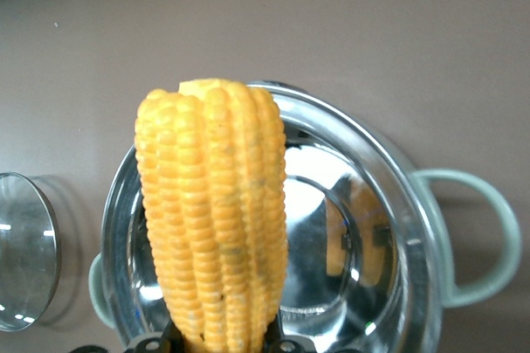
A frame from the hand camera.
Q: How far to the left or right of where the gripper is pointing is the cob @ 216,232, in m?
A: left by 0.001 metres
Q: What distance is the cob @ 216,232 from the camera at, in m?
A: about 0.107 metres
